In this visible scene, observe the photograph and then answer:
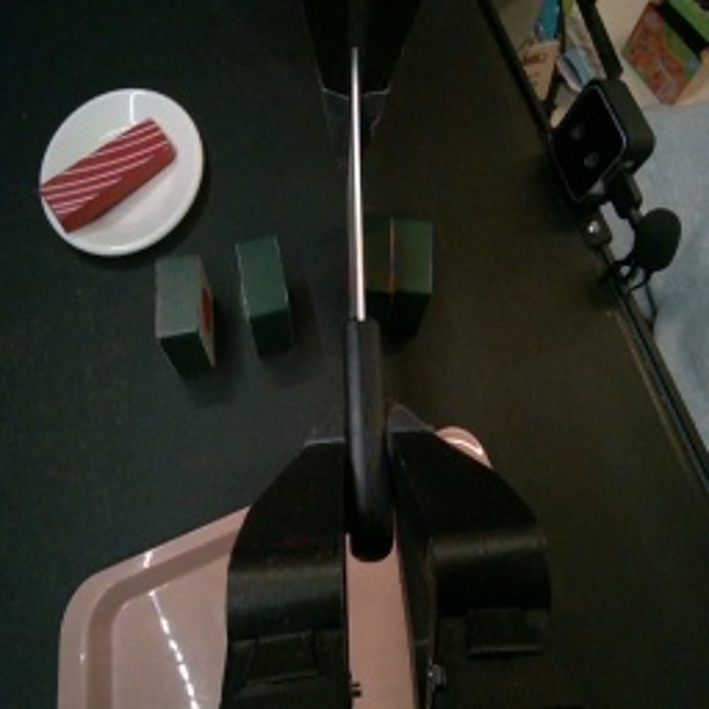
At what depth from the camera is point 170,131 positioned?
0.32 meters

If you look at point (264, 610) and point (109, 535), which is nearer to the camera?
point (264, 610)

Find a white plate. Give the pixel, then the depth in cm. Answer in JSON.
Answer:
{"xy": [139, 217], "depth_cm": 30.0}

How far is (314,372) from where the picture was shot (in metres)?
0.28

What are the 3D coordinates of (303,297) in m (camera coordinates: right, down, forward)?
(-0.036, -0.030, 0.294)

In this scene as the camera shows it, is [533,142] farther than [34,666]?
Yes

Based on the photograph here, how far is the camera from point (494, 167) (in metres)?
0.35

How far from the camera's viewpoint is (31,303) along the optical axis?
0.28 metres

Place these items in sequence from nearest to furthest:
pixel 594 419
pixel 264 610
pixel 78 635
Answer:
pixel 264 610, pixel 78 635, pixel 594 419

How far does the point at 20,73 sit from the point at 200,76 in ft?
0.45

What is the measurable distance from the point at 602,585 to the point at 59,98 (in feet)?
1.51

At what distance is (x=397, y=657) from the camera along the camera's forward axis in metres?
0.24

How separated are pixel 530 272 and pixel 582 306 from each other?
4.2cm

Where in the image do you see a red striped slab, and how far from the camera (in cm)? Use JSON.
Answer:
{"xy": [112, 162], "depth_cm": 29.9}

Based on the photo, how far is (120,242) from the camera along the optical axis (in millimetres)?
289

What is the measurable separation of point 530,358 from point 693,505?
0.416ft

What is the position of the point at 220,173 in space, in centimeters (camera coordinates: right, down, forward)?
(-10.0, -10.2, 32.0)

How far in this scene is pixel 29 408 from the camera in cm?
26.1

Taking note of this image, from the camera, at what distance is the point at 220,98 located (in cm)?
34.2
